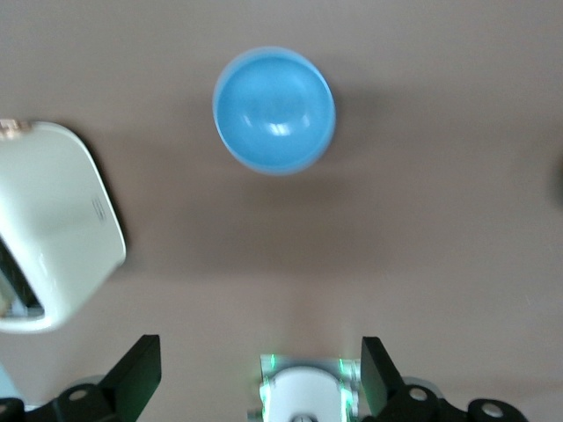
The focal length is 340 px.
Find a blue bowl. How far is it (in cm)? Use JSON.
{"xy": [274, 110], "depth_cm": 41.8}
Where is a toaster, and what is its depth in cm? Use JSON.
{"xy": [54, 229], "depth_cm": 39.3}
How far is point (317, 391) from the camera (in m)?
0.621
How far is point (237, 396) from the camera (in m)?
0.719
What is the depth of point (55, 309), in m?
0.409
